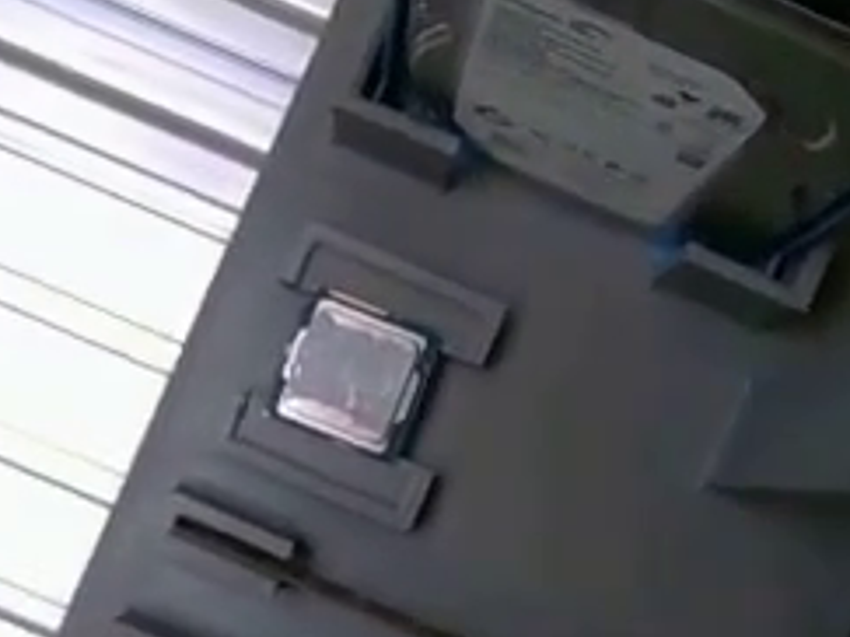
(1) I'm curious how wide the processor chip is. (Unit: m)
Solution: 0.04
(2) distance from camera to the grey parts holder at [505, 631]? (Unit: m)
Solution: 0.37
